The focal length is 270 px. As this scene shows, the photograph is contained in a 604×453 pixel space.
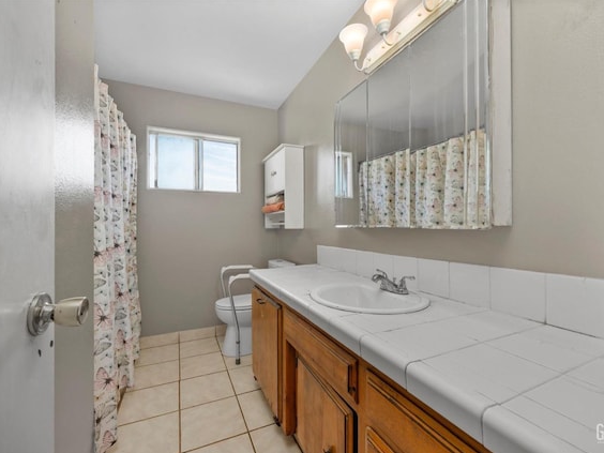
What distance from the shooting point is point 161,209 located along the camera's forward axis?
2.57 m

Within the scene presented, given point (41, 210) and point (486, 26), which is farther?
point (486, 26)

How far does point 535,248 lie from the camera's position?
0.86 metres

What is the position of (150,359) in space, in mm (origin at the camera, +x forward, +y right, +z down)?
(2237, -1291, 1127)

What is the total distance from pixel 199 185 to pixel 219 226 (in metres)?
0.49

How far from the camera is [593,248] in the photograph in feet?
2.44

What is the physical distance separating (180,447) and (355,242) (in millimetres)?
1462

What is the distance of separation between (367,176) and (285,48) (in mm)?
1265

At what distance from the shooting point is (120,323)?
5.96ft

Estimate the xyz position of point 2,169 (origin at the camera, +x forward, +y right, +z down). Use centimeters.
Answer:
(38, -44, -8)

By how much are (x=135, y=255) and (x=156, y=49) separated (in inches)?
65.2

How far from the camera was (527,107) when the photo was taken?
876mm

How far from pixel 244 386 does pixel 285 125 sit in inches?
95.1

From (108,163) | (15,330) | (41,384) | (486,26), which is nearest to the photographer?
(15,330)

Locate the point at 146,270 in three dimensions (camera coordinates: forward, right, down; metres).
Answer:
(2.49, -1.48, 0.42)

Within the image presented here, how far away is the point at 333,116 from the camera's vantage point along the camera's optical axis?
6.43 ft

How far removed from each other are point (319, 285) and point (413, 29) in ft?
4.18

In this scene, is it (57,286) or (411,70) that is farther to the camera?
(411,70)

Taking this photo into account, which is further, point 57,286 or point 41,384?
point 57,286

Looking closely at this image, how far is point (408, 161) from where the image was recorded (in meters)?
1.29

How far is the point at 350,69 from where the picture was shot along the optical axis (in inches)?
69.4

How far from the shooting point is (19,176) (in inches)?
16.6

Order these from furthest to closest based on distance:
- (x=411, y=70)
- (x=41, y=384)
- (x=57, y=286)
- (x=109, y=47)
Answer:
(x=109, y=47)
(x=411, y=70)
(x=57, y=286)
(x=41, y=384)
